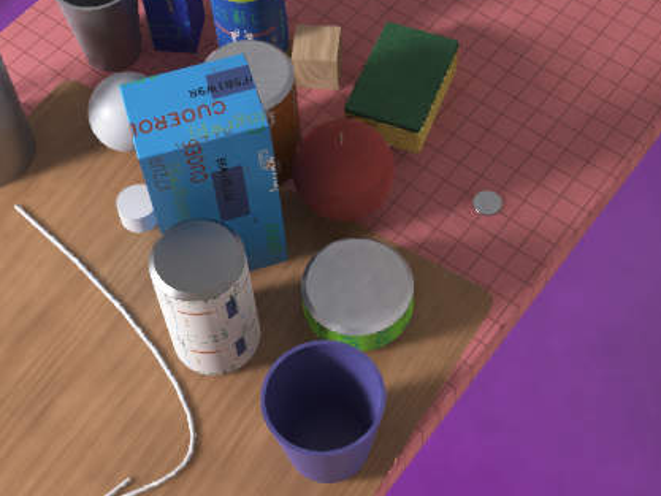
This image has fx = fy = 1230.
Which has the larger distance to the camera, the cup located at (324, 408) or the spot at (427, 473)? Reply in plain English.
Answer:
Given the cup located at (324, 408) and the spot at (427, 473), the farther one from the lens is the spot at (427, 473).
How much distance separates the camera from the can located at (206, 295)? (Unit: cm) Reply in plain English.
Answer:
The camera is separated from the can located at (206, 295) by 82.7cm.
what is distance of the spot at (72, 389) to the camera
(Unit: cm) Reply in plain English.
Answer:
The spot at (72, 389) sits 92.8cm from the camera.
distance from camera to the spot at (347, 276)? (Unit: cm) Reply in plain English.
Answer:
The distance from the camera to the spot at (347, 276) comes out to 92.7cm.
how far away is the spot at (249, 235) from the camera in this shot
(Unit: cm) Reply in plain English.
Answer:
The range from the camera to the spot at (249, 235) is 93.1cm.
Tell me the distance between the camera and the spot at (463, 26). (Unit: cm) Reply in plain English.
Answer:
Measured from the camera, the spot at (463, 26) is 109.9cm away.
